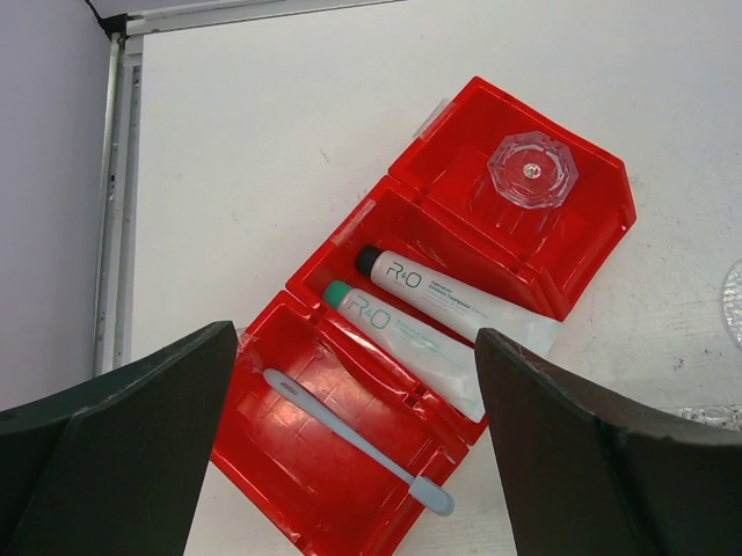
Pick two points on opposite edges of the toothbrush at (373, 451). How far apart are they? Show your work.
Real size: about 17.8 cm
Endpoints: (268, 369), (451, 512)
Apparent size = sqrt((451 - 268)^2 + (512 - 369)^2) = 232 px
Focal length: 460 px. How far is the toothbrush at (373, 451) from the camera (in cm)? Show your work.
Distance from the camera = focal length * real size / apparent size = 460 * 17.8 / 232 = 35.3 cm
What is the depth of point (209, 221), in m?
0.441
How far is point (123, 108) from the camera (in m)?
0.515
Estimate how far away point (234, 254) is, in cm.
43.0
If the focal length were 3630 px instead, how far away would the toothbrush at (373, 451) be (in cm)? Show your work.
Distance from the camera = focal length * real size / apparent size = 3630 * 17.8 / 232 = 278.5 cm
